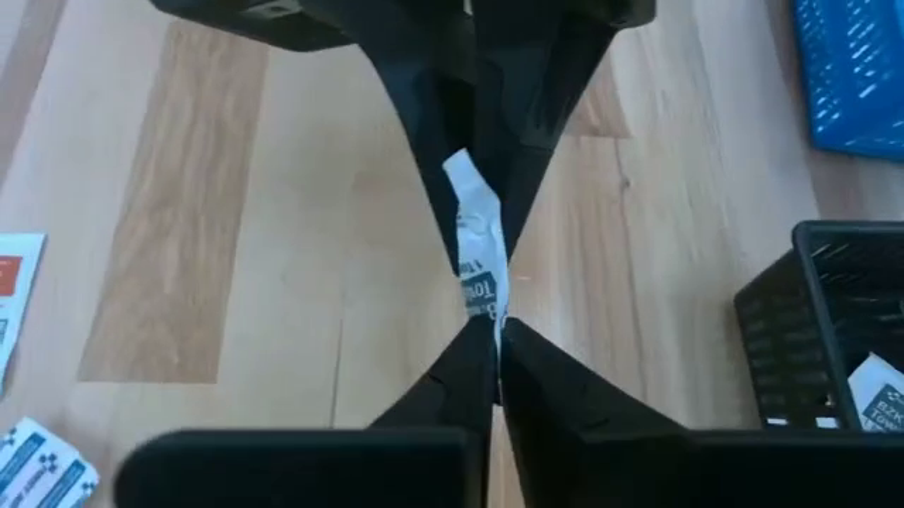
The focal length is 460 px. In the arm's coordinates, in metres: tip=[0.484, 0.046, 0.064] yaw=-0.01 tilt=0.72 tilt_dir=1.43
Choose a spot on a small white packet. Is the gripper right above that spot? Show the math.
Small white packet: at (482, 256)
Where the gripper would land: (459, 366)
Gap right in the image ≈ -0.003 m
Gap up in the image ≈ 0.017 m
Image right, in the arm's axes = (cos(yaw), sin(yaw)) = (cos(-0.01), sin(-0.01)) = (1.000, -0.010)
Image up, in the arm's axes = (-sin(yaw), cos(yaw)) = (0.010, 1.000)
Move = gap right × image right + gap up × image up = -0.003 × (1.000, -0.010) + 0.017 × (0.010, 1.000) = (-0.003, 0.017) m
Goal = tip + move = (0.484, 0.046) + (-0.003, 0.017) = (0.481, 0.063) m
Length of the move = √((-0.003)² + 0.017²) = 0.017 m
Lined up (within 0.02 m)? 0.017 < 0.02, so yes
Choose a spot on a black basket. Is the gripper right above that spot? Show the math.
Black basket: at (821, 305)
Where the gripper would land: (459, 366)
Gap right in the image ≈ 0.108 m
Gap up in the image ≈ 0.013 m
Image right, in the arm's axes = (cos(yaw), sin(yaw)) = (cos(-0.01), sin(-0.01)) = (1.000, -0.010)
Image up, in the arm's axes = (-sin(yaw), cos(yaw)) = (0.010, 1.000)
Move = gap right × image right + gap up × image up = 0.108 × (1.000, -0.010) + 0.013 × (0.010, 1.000) = (0.108, 0.012) m
Goal = tip + move = (0.484, 0.046) + (0.108, 0.012) = (0.592, 0.058) m
Length of the move = √(0.108² + 0.012²) = 0.109 m
Lined up (within 0.02 m)? 0.109 ≥ 0.02, so no
